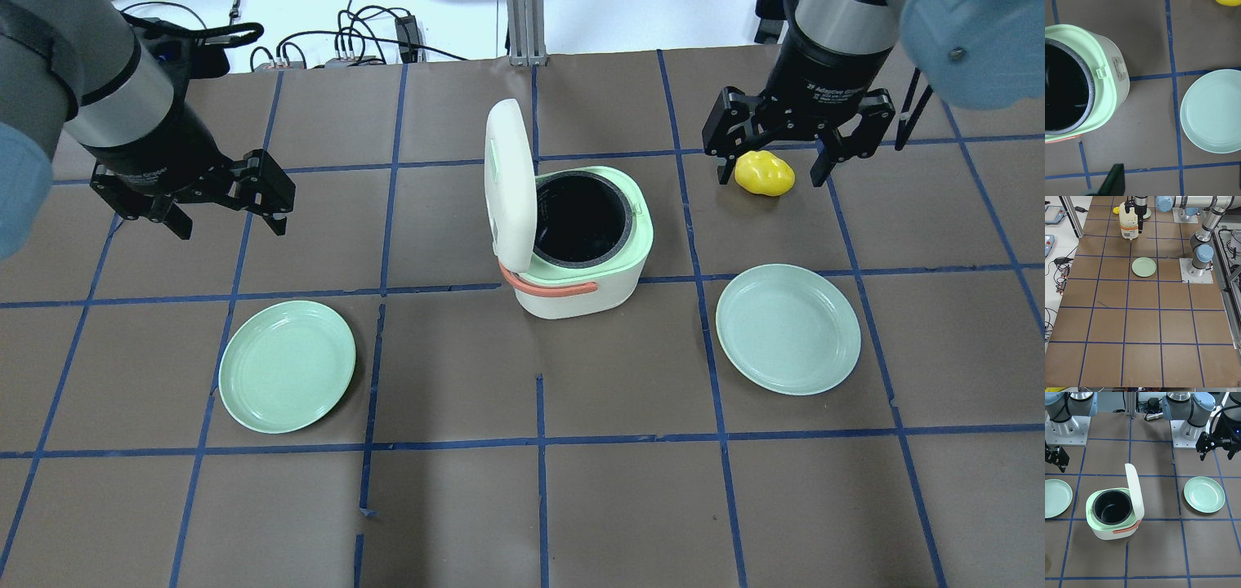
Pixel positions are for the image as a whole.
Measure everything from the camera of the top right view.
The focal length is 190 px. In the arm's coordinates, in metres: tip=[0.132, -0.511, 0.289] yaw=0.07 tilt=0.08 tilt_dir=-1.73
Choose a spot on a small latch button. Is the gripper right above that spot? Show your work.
Small latch button: at (1101, 72)
Going straight down, the gripper lands at: (1174, 101)
Error right in the image ≈ -0.102 m
Error up in the image ≈ 0.077 m
Image right, in the arm's axes = (cos(yaw), sin(yaw)) = (cos(0.07), sin(0.07)) = (0.998, 0.070)
Image up, in the arm's axes = (-sin(yaw), cos(yaw)) = (-0.070, 0.998)
Move = error right × image right + error up × image up = -0.102 × (0.998, 0.070) + 0.077 × (-0.070, 0.998) = (-0.107, 0.070) m
Goal = tip + move = (0.132, -0.511) + (-0.107, 0.070) = (0.025, -0.441) m
Length of the move = √((-0.107)² + 0.070²) = 0.128 m
Lined up (within 0.02 m)? 0.128 ≥ 0.02, so no
